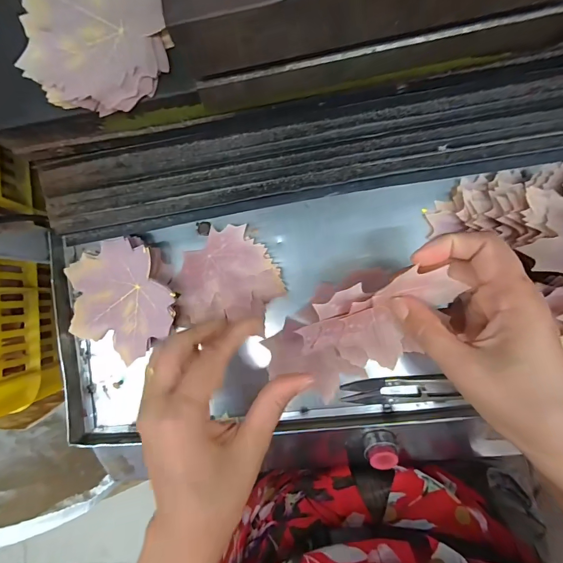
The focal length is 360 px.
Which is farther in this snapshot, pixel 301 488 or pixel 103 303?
pixel 301 488

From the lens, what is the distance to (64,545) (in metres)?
1.25

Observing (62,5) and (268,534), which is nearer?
(62,5)

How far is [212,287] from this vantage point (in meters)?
0.31

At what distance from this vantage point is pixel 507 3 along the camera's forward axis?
15.7cm

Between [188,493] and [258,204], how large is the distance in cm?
19.4

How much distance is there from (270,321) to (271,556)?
0.18 meters

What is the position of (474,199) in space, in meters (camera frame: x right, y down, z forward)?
(0.150, -0.064, 0.290)

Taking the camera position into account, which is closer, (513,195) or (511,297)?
(511,297)

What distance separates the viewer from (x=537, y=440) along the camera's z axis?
198 millimetres

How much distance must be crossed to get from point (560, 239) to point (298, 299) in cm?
18.2

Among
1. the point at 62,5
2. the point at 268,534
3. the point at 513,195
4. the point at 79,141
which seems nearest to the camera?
the point at 62,5

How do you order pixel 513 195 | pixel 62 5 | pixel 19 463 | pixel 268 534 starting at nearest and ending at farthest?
pixel 62 5 < pixel 513 195 < pixel 268 534 < pixel 19 463

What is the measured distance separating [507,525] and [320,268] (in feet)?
0.92

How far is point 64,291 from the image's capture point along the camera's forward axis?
1.003 feet

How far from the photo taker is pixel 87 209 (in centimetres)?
26.4

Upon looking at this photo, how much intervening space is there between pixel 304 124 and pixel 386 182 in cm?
7.5

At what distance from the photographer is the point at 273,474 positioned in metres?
0.36

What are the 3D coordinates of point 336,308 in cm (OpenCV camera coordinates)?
(3.5, 1.7, 23.8)

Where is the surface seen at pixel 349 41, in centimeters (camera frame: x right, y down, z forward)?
(3.0, -10.8, 15.9)

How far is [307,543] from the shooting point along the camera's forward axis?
0.944 ft

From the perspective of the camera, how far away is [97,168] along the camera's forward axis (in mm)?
260

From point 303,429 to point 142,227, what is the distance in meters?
0.22
